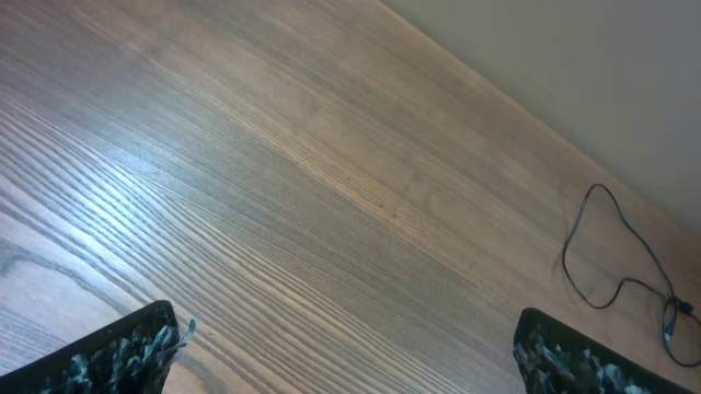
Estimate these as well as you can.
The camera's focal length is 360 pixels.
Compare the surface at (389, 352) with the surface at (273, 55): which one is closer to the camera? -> The surface at (389, 352).
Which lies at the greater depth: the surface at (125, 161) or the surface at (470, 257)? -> The surface at (470, 257).
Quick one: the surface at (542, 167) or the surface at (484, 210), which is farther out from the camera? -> The surface at (542, 167).
